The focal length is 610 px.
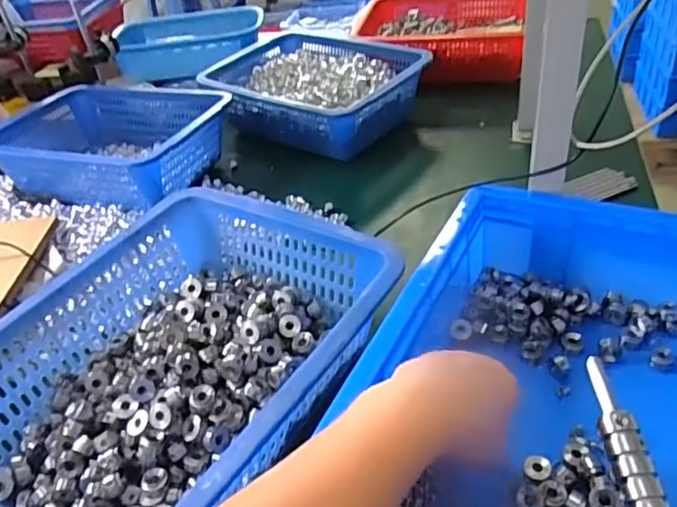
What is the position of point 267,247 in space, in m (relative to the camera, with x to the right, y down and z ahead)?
(-0.071, -0.006, 0.614)

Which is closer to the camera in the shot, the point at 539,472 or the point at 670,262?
the point at 539,472

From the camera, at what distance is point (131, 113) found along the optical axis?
1.037 m

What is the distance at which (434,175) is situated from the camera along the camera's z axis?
87.1 cm

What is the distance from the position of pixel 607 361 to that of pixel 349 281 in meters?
0.236

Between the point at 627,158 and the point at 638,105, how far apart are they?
1684 millimetres

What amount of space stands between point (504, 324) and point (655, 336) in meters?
0.138

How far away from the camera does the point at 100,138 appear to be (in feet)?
3.337

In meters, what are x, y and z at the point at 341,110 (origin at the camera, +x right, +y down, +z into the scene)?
(0.005, -0.196, 0.837)

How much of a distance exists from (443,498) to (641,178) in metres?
0.513

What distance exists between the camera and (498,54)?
38.77 inches

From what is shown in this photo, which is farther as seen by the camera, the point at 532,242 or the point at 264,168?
the point at 264,168

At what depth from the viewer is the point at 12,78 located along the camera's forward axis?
1181 mm

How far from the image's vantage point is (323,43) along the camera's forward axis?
1.026 metres

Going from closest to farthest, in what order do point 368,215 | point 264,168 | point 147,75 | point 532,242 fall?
1. point 532,242
2. point 368,215
3. point 264,168
4. point 147,75

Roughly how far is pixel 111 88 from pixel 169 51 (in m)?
0.180

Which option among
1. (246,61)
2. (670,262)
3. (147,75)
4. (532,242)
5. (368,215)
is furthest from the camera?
(147,75)

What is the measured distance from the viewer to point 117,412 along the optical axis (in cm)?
50.0

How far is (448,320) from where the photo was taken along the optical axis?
55.9cm

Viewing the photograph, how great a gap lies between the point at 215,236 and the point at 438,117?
465 mm

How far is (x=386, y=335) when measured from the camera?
458 mm

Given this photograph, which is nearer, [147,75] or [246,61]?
[246,61]

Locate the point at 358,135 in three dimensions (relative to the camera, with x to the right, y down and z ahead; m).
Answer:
(0.027, -0.164, 0.855)
